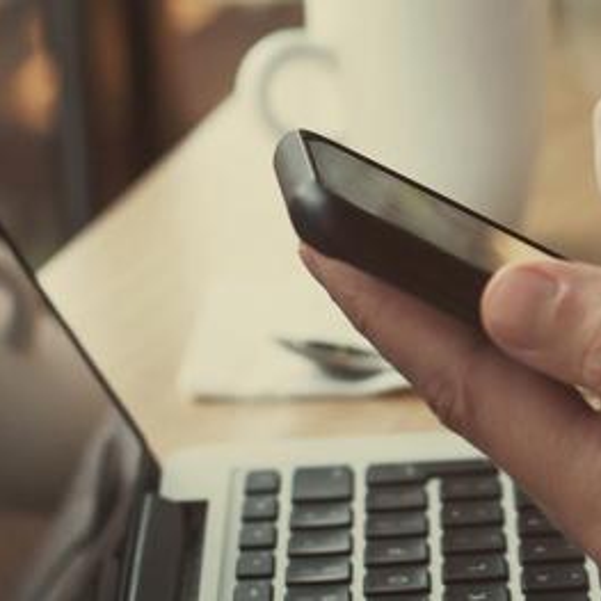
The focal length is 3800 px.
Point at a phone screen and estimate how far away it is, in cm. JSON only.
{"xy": [417, 211], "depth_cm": 95.1}
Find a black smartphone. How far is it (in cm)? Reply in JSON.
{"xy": [394, 225], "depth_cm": 91.8}
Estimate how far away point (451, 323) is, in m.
0.939
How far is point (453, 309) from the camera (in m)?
0.930
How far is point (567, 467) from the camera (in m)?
0.930
